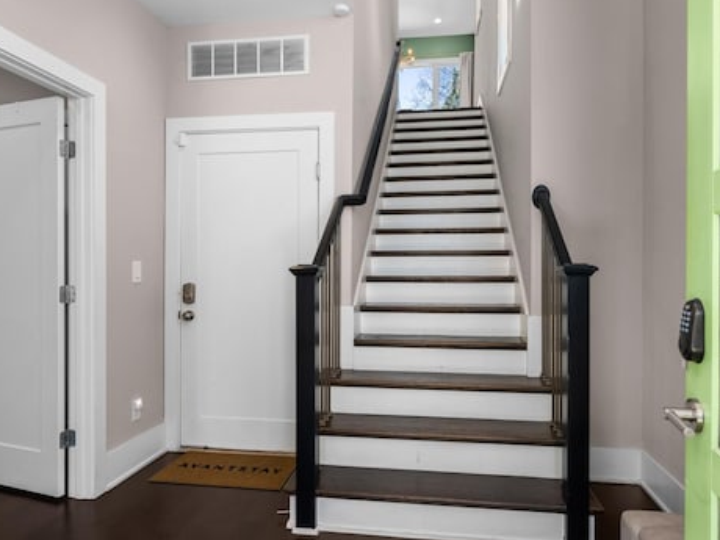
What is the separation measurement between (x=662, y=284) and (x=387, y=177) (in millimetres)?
2564

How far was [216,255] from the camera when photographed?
3.42m

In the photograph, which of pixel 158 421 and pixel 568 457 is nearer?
pixel 568 457

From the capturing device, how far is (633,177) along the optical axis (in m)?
2.96

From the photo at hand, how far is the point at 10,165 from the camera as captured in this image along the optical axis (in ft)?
9.27

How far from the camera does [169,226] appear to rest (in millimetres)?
3431

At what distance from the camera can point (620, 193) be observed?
2.97 m

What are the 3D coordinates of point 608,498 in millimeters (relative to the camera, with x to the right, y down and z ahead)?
(1241, 1145, 2698)

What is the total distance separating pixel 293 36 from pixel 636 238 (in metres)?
2.32

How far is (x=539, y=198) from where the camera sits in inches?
116

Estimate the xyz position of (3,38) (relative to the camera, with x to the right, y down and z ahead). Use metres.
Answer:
(-1.43, -0.93, 2.15)

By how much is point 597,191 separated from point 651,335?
2.70ft

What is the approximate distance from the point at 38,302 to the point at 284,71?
1923 millimetres

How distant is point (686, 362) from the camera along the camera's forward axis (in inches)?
40.5

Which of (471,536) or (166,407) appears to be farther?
(166,407)

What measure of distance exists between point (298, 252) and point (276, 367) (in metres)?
0.73

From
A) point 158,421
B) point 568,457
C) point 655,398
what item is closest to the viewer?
point 568,457

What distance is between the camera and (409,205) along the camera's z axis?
4412 millimetres

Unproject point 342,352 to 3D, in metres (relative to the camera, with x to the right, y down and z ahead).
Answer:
(-0.11, 0.50, 3.20)

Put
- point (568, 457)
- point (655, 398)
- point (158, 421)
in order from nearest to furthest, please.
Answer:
point (568, 457), point (655, 398), point (158, 421)

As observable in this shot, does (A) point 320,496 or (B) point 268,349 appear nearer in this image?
(A) point 320,496

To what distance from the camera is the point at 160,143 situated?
11.1ft

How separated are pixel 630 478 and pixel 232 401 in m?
2.34
